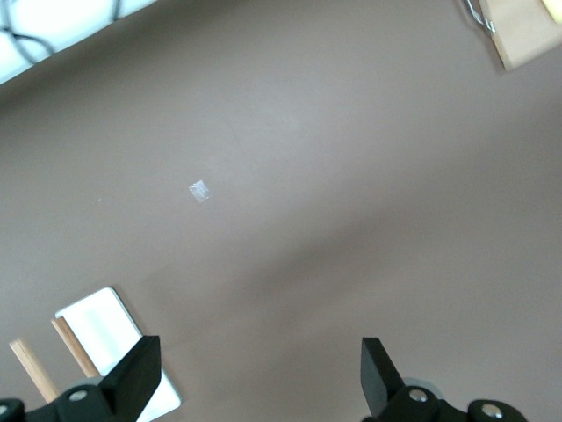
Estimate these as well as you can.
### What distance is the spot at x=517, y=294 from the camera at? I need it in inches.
I'd say 22.5 in.

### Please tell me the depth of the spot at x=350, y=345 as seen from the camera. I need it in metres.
Estimated at 0.580 m.

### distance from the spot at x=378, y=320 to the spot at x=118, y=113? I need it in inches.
Somewhere around 21.2 in.

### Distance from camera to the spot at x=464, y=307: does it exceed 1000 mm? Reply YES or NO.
NO

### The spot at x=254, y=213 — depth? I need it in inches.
It's roughly 21.7 in from the lens.

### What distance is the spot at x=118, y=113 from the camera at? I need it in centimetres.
I'd say 52.9 cm.

